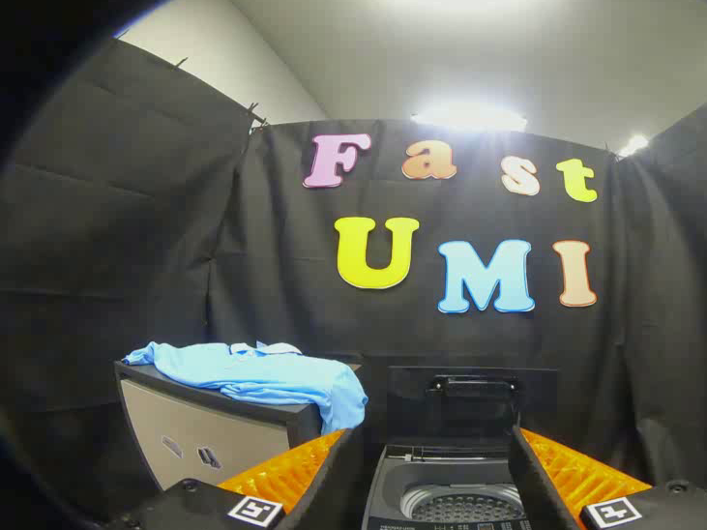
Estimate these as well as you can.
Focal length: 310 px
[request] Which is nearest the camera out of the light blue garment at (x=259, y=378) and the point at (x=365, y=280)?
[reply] The light blue garment at (x=259, y=378) is closer to the camera.
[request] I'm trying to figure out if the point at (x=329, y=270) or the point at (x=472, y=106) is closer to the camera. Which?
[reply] The point at (x=329, y=270) is nearer the lens.
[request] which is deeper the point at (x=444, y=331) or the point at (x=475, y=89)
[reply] It's the point at (x=475, y=89).
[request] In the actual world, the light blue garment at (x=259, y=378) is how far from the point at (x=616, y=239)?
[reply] Close to 1.315 meters.
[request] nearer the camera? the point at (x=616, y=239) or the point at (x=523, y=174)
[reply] The point at (x=616, y=239) sits closer.
